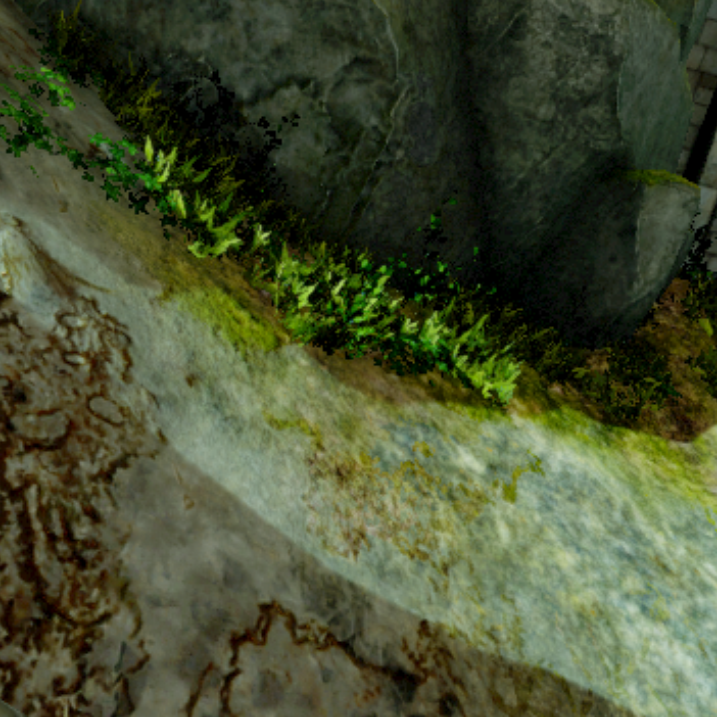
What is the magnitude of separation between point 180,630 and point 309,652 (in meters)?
0.74

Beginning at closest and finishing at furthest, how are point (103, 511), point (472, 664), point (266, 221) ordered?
point (103, 511) → point (472, 664) → point (266, 221)

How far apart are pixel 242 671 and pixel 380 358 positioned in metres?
3.09

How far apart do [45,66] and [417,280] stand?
12.7 feet

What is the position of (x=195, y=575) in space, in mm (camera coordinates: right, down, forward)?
(-871, 1158, 3580)

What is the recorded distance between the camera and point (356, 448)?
194 inches

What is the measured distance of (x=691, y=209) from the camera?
783 centimetres

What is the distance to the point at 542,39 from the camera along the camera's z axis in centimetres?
711

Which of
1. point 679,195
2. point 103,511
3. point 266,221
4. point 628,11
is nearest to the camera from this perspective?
point 103,511

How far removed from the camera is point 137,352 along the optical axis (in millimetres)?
4200

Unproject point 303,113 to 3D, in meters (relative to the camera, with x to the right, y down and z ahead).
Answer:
(-0.56, -2.51, 6.64)

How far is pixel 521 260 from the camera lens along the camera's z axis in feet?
28.0

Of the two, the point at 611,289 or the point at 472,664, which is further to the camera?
the point at 611,289

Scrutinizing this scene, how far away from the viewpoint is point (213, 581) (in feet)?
11.9

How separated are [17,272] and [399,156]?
4.20 m

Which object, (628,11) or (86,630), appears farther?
(628,11)

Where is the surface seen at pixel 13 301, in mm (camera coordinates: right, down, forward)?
(-1992, -336, 3854)

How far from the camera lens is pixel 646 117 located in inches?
316

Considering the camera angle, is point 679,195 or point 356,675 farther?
point 679,195

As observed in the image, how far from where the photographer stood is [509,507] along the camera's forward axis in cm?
541

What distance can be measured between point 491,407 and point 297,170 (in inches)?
123

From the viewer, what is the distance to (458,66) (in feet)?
24.1

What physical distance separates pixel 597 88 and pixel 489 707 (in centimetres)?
642
